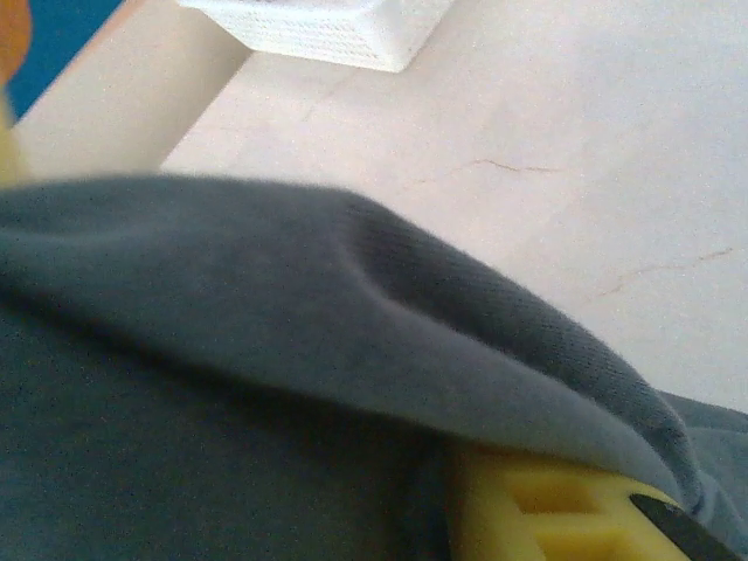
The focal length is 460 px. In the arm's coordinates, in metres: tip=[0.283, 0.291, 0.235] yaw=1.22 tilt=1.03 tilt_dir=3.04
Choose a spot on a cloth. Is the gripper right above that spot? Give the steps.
Cloth: at (242, 365)
Where the gripper would land: (378, 444)
Error right in the image ≈ 0.003 m
Error up in the image ≈ 0.001 m
Image right, in the arm's axes = (cos(yaw), sin(yaw)) = (cos(1.22), sin(1.22)) = (0.344, 0.939)
Image up, in the arm's axes = (-sin(yaw), cos(yaw)) = (-0.939, 0.344)
Move = error right · image right + error up · image up = 0.003 · (0.344, 0.939) + 0.001 · (-0.939, 0.344) = (0.000, 0.003) m
New position = tip + move = (0.283, 0.291) + (0.000, 0.003) = (0.283, 0.294) m
Distance to move = √(0.000² + 0.003²) = 0.003 m
Lined up (within 0.02 m)? 0.003 < 0.02, so yes
